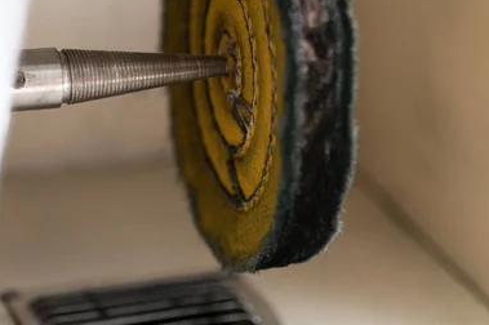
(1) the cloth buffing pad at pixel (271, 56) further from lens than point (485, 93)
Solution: nope
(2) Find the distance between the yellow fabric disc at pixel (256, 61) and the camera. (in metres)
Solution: 0.373 m
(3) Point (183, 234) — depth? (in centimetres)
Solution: 50.2 cm
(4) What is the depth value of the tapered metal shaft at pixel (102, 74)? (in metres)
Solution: 0.379 m
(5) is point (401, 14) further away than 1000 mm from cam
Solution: nope
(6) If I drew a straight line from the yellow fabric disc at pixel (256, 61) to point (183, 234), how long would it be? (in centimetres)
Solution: 14.3 cm
